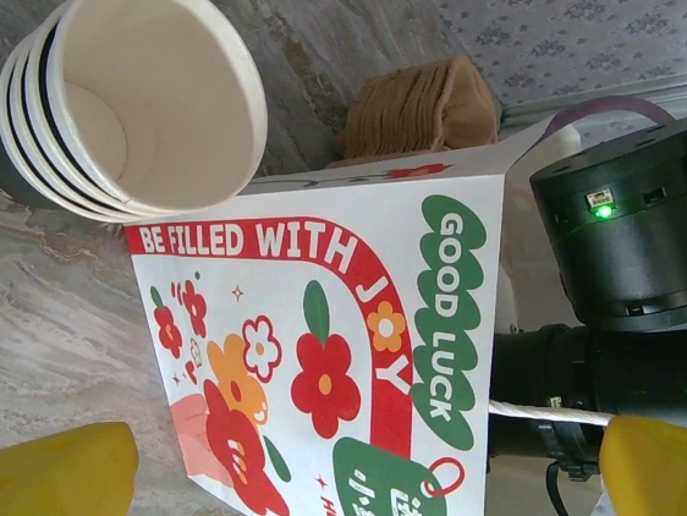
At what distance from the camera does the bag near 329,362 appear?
The camera is 21.7 cm from the bag near 329,362.

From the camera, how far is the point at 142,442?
34.2 cm.

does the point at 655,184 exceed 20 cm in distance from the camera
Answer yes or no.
no

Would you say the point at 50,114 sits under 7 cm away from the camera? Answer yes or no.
no

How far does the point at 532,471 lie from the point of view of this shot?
The depth is 27.8 cm.

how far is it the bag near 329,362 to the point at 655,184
About 14.4 cm.

